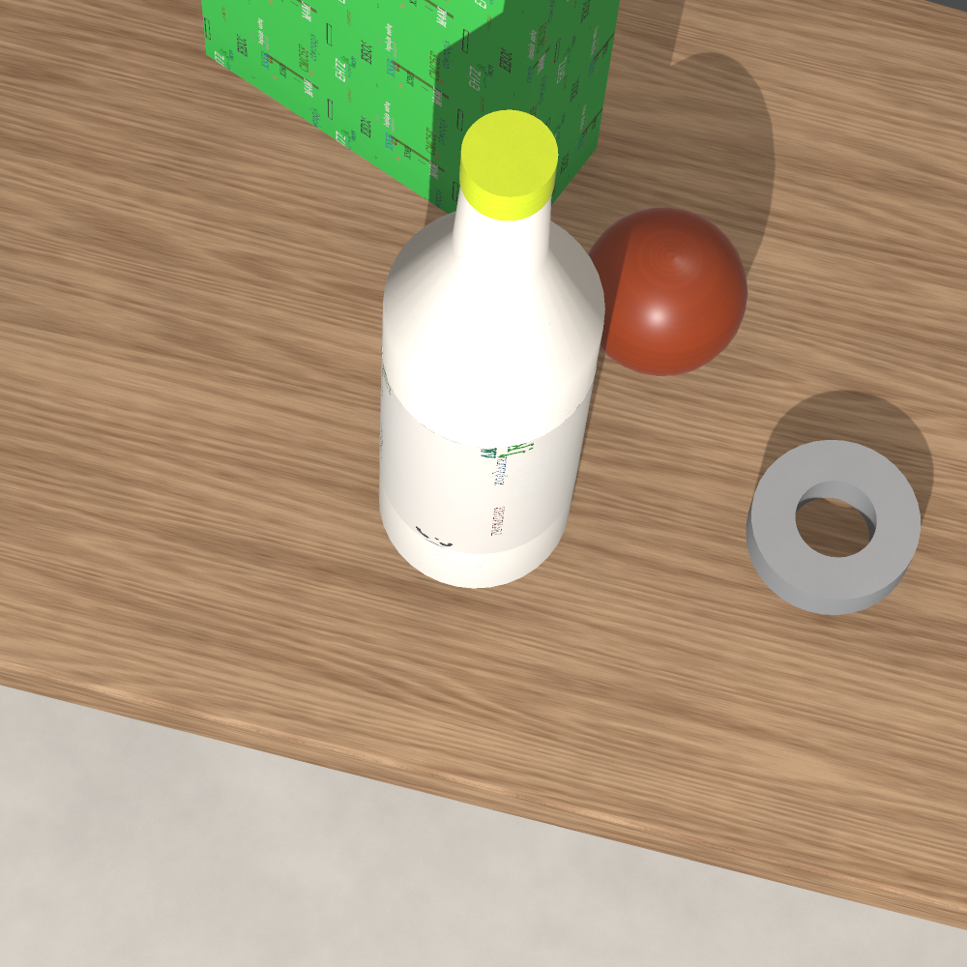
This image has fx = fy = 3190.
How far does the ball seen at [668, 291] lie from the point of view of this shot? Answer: Maybe 4.0 ft.
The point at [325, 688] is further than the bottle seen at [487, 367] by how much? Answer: It's 0.6 ft farther away.
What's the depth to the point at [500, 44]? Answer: About 3.8 ft.
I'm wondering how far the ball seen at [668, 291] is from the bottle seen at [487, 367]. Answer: Approximately 0.6 ft.
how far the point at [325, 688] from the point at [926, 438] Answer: Estimated: 0.9 ft.
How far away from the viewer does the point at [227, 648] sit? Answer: Around 4.1 ft.
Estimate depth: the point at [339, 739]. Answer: The point at [339, 739] sits about 4.0 ft away.
